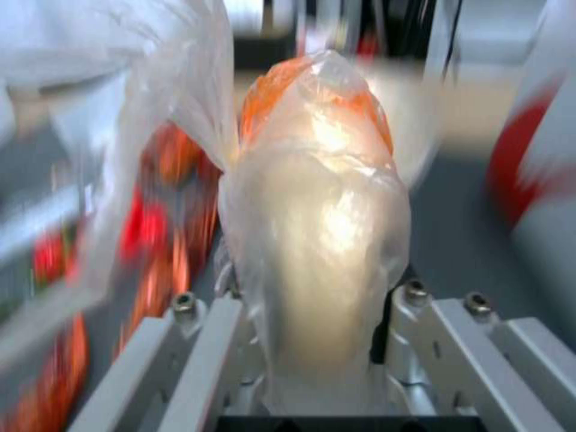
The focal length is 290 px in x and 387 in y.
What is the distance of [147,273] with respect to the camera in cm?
26.1

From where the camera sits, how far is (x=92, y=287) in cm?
25.8

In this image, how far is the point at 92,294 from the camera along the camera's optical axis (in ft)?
0.830

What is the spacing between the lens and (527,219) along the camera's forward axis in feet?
0.825

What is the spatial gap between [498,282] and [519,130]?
109 mm

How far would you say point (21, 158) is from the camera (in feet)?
1.436

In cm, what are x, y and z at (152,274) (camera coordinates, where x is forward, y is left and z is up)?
(25.4, 12.0, -3.8)

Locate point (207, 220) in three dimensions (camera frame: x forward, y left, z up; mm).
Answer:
(287, 81, -3)

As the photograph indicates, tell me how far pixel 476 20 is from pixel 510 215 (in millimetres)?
2368

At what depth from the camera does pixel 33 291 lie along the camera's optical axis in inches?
10.11

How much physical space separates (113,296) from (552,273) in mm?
359

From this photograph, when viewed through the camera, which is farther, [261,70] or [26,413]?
[261,70]

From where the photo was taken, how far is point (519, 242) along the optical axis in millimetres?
268

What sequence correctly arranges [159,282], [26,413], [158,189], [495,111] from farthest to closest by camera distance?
[495,111]
[158,189]
[159,282]
[26,413]

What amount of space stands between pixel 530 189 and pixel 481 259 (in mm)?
58

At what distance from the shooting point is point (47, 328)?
231mm

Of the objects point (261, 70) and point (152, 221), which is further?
point (261, 70)

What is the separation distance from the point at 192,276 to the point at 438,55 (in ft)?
7.926

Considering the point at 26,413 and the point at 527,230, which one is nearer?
the point at 26,413

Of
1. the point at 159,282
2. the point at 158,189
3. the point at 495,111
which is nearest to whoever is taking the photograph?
the point at 159,282

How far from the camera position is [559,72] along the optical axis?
0.218 meters

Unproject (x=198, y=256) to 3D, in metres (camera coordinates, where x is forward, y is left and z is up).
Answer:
(0.274, 0.085, -0.028)

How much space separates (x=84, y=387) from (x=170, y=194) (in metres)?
0.166
